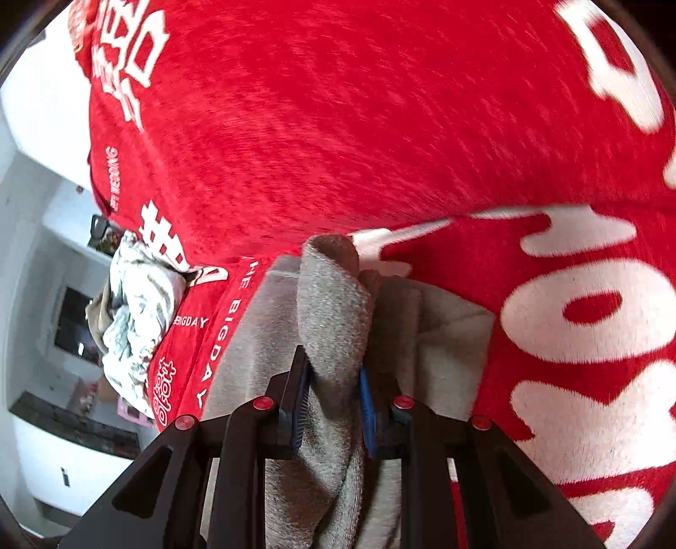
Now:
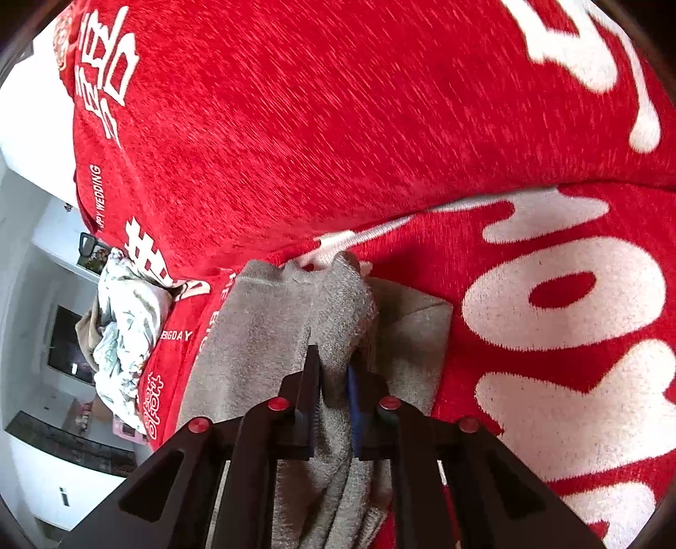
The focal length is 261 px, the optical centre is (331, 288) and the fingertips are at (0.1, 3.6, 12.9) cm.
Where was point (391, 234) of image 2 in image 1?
[430, 236]
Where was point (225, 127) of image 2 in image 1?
[269, 115]
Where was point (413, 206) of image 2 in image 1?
[459, 212]
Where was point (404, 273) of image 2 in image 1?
[444, 278]
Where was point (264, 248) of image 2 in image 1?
[295, 240]
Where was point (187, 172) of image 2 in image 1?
[219, 159]
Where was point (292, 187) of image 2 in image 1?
[339, 183]
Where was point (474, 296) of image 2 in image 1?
[513, 306]
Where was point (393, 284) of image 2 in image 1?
[433, 288]
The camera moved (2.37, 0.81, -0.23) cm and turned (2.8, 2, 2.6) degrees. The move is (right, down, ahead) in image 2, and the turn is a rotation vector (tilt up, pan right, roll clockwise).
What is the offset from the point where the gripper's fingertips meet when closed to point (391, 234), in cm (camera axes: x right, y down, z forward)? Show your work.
In image 1: (430, 236)
Lens distortion: too large to triangulate
Estimated depth ≈ 21.4 cm
Right of the camera ≈ 5.1 cm
Down from the camera ≈ -4.6 cm
Offset = (right, down, depth) − fingertips = (5.1, -4.6, 21.4) − (0.1, 3.6, 12.9) = (5.0, -8.2, 8.5) cm
Between the fingers? no
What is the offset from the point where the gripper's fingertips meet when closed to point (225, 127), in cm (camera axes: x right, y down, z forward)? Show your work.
In image 1: (269, 115)
Lens distortion: too large to triangulate
Estimated depth ≈ 14.5 cm
Right of the camera ≈ -7.3 cm
Down from the camera ≈ -11.2 cm
Offset = (right, down, depth) − fingertips = (-7.3, -11.2, 14.5) − (0.1, 3.6, 12.9) = (-7.4, -14.8, 1.6) cm
Between the fingers? no
